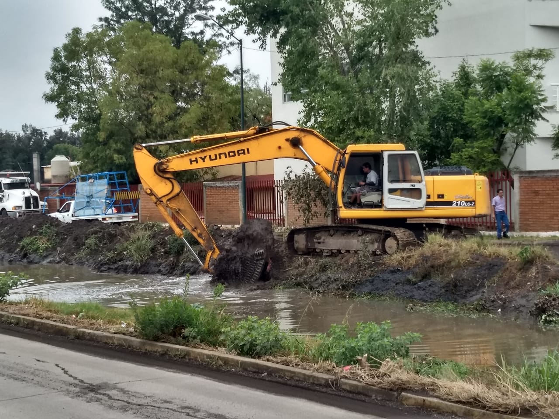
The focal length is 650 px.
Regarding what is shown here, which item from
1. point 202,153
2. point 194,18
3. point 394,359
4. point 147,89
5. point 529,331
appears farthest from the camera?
point 194,18

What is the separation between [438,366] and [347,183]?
989 cm

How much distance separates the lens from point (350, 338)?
7762mm

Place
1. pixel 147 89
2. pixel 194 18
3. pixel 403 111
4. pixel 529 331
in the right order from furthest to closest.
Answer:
pixel 194 18 → pixel 147 89 → pixel 403 111 → pixel 529 331

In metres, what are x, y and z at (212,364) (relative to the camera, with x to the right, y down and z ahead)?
(-0.85, 1.95, 8.20)

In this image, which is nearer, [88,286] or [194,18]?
[88,286]

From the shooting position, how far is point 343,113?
21234 millimetres

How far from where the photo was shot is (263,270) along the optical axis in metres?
16.7

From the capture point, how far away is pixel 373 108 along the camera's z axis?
20.9 metres

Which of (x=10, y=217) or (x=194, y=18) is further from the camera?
(x=194, y=18)

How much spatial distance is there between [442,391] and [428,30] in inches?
739

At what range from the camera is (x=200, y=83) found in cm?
3525

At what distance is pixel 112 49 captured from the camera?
121ft

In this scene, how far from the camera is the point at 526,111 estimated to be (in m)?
20.7

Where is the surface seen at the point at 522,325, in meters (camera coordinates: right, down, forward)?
(4.07, 1.95, 10.88)

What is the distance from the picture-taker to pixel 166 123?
33.4 m

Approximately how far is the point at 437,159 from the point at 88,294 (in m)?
14.5

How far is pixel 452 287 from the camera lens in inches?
516

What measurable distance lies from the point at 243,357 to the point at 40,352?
10.5 feet

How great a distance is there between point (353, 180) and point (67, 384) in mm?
10674

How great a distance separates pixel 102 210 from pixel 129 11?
27.2m

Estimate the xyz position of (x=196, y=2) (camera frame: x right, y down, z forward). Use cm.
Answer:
(-699, -1741, 5456)

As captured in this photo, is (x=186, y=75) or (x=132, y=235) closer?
(x=132, y=235)
